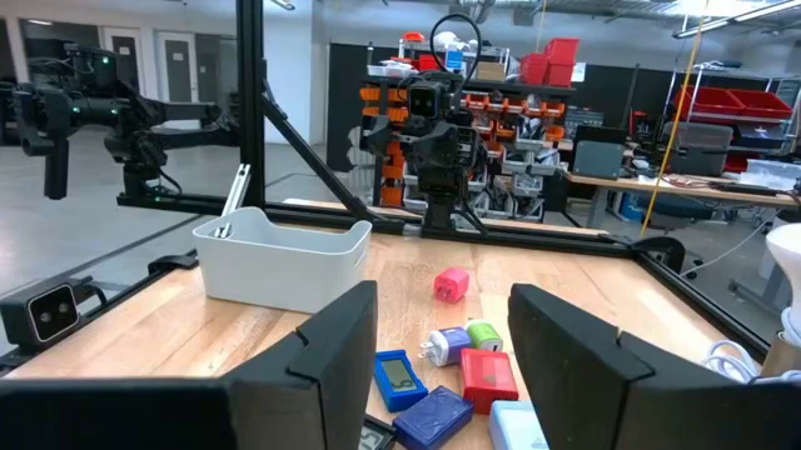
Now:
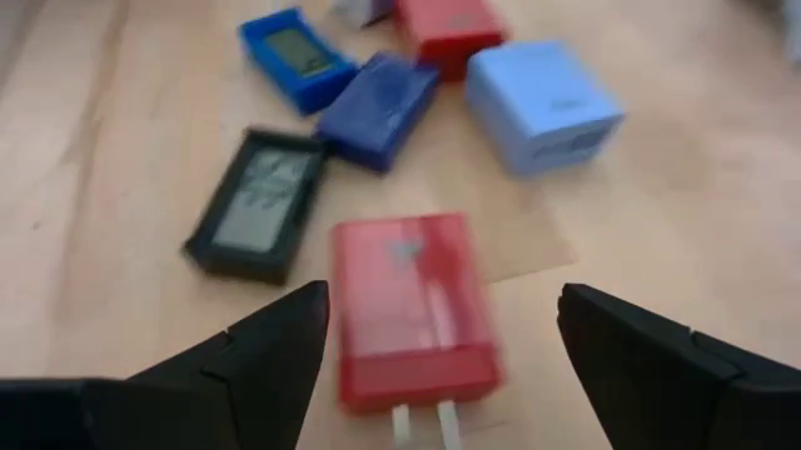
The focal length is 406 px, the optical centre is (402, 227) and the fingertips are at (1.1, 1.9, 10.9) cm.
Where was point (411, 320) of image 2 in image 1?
out of view
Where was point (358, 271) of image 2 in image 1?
out of view
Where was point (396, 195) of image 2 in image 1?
out of view
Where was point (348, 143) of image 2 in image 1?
[409, 434]
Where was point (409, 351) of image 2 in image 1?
out of view
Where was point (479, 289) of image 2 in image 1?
out of view
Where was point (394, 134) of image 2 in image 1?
[436, 437]
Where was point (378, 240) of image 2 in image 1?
out of view
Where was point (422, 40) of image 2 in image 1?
[467, 386]
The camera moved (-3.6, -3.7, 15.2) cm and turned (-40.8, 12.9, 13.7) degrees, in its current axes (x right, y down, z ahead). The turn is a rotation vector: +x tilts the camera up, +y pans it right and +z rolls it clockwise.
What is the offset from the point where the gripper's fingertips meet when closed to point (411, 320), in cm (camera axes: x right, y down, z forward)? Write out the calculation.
Same point in image 1: out of view, so can't triangulate
Estimated depth ≈ 11.9 cm
Right of the camera = (x - centre x) × depth / focal length = (411 - 402) × 11.9 / 406 = 0.3 cm
Down from the camera = (y - centre y) × depth / focal length = (320 - 227) × 11.9 / 406 = 2.7 cm
From the fingertips = (right, down, depth) - fingertips = (0.3, 2.7, 11.9) - (1.1, 1.9, 10.9) = (-0.8, 0.8, 1.0) cm
Would closing now pinch that exact spot? maybe
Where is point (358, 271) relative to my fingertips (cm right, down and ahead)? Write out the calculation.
Same point in image 1: out of view, so can't triangulate
Estimated depth ≈ 12.7 cm
Right of the camera = (x - centre x) × depth / focal length = (358 - 402) × 12.7 / 406 = -1.4 cm
Down from the camera = (y - centre y) × depth / focal length = (271 - 227) × 12.7 / 406 = 1.4 cm
From the fingertips = (right, down, depth) - fingertips = (-1.4, 1.4, 12.7) - (1.1, 1.9, 10.9) = (-2.5, -0.5, 1.8) cm
Would closing now pinch that exact spot? no
